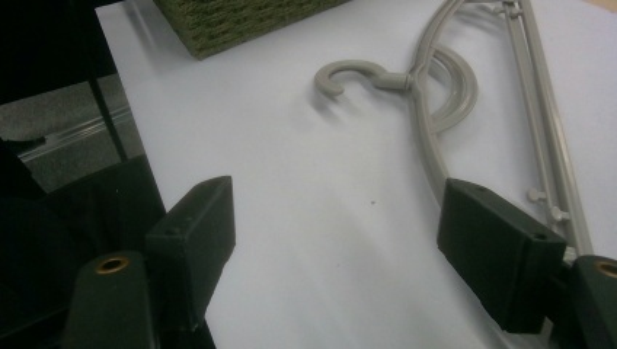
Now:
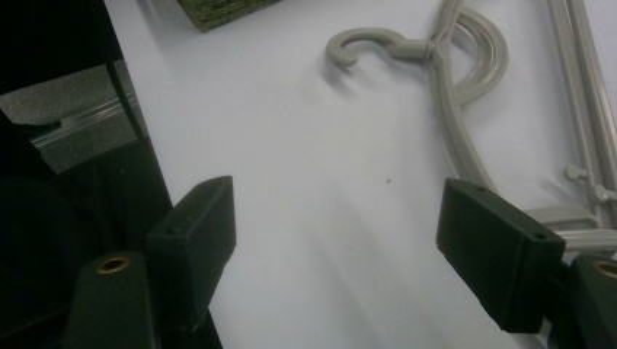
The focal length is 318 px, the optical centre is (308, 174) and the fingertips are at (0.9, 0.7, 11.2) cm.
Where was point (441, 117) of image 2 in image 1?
[418, 142]
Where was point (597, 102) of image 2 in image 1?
[553, 130]
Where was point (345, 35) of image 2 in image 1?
[332, 67]
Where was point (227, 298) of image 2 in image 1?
[223, 303]
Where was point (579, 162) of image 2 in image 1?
[539, 185]
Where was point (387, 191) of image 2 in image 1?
[372, 211]
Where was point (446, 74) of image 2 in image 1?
[423, 105]
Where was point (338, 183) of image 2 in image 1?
[327, 204]
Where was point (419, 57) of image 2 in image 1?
[400, 88]
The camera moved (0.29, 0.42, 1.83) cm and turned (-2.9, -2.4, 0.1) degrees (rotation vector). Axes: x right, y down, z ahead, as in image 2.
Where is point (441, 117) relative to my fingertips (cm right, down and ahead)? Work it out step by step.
Match in image 1: (418, 142)
Lens distortion: small
Corrected for the turn = (418, 142) rotated by (2.9, 2.4, -0.1) degrees = (434, 125)
Parallax in y = 125 − 117 = 8 px, too small to triangulate
Depth by eye ≈ 22.9 cm
Right of the camera = (x − centre x) × depth ÷ focal length = (441 − 308) × 22.9 ÷ 318 = 9.6 cm
Down from the camera = (y − centre y) × depth ÷ focal length = (117 − 174) × 22.9 ÷ 318 = -4.1 cm
From the fingertips = (right, down, depth) − fingertips = (9.6, -4.1, 22.9) − (0.9, 0.7, 11.2) = (8.7, -4.8, 11.7) cm
Between the fingers? no
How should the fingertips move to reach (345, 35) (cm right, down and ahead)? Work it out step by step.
Match in image 1: (332, 67)
Lens distortion: small
Corrected for the turn = (332, 67) rotated by (2.9, 2.4, -0.1) degrees = (346, 48)
Parallax in y = 48 − 35 = 13 px
Pixels from centre = 48 − 174 = -126 px
Depth = (focal length × move down − pixels from centre × move ahead) ÷ parallax = (318 × 0.42 − (-126) × 1.83) ÷ 13 = (133.56 − (-230.58)) ÷ 13 = 364.14 ÷ 13 = 28.0 cm
Right of the camera = (x − centre x) × depth ÷ focal length = (345 − 308) × 28.0 ÷ 318 = 3.3 cm
Down from the camera = (y − centre y) × depth ÷ focal length = (35 − 174) × 28.0 ÷ 318 = -12.2 cm
From the fingertips = (right, down, depth) − fingertips = (3.3, -12.2, 28.0) − (0.9, 0.7, 11.2) = (2.4, -12.9, 16.8) cm
Between the fingers? no
